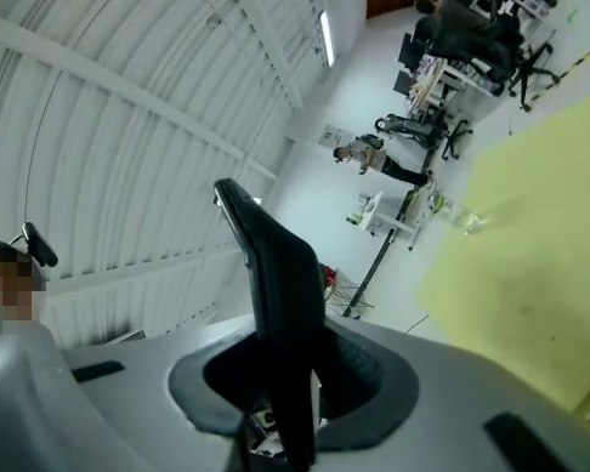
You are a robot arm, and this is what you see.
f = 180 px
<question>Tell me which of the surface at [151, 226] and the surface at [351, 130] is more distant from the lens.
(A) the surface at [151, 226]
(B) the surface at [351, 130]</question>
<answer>B</answer>
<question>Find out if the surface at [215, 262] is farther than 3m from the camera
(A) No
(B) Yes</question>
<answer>B</answer>
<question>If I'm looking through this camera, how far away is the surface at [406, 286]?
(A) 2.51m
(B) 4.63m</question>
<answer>A</answer>
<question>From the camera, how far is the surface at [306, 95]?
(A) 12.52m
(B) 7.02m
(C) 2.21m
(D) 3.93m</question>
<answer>D</answer>
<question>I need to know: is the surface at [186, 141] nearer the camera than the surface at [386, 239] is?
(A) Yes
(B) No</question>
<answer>A</answer>
